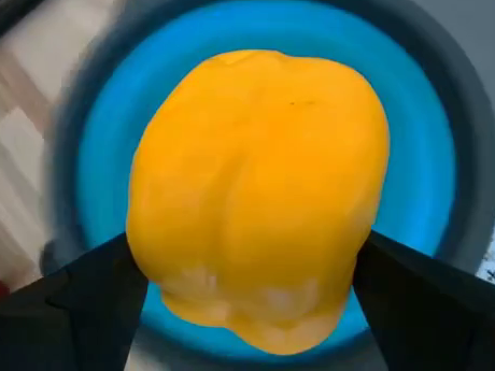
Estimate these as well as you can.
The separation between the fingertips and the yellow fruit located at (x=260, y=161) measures 3.7 centimeters.
